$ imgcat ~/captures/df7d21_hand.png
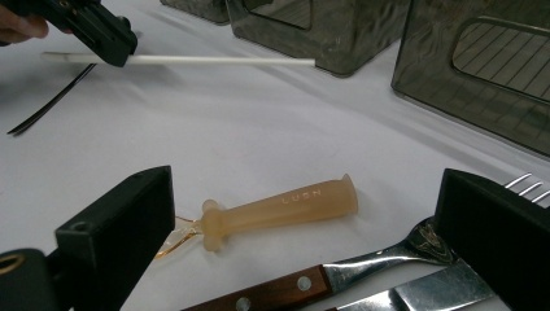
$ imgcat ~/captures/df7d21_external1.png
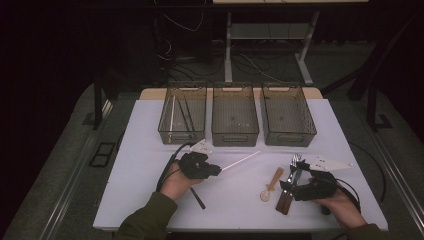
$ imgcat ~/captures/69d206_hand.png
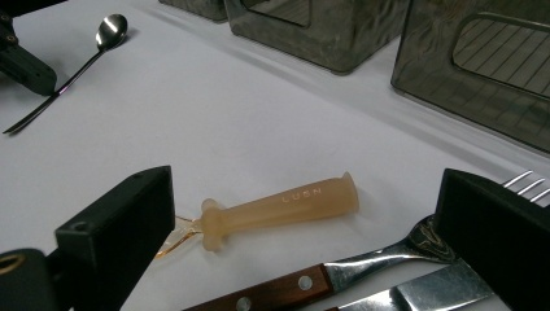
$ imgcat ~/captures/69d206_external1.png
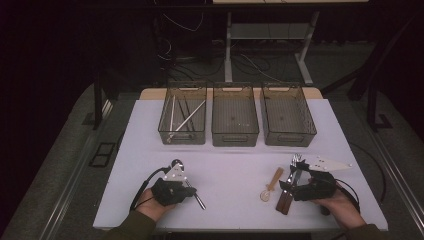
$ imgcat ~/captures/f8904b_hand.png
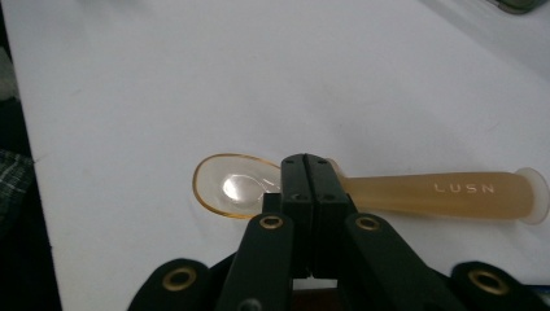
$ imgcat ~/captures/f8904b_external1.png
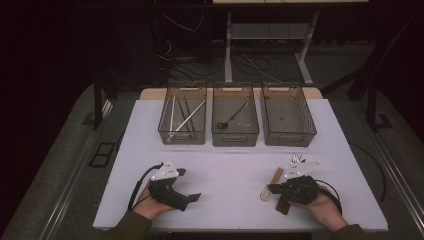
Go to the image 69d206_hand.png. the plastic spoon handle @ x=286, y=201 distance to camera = 138 mm
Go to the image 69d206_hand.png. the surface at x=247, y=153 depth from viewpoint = 181 mm
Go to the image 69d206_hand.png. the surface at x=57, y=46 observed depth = 339 mm
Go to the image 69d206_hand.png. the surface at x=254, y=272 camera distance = 131 mm
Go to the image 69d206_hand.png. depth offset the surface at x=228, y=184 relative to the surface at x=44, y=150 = -42 mm
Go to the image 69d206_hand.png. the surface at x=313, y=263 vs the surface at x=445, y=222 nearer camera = the surface at x=445, y=222
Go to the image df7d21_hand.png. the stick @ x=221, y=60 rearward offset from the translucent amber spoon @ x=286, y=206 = 114 mm
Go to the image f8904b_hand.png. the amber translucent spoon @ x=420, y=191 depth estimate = 106 mm
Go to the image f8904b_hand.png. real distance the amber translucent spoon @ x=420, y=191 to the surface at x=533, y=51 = 111 mm
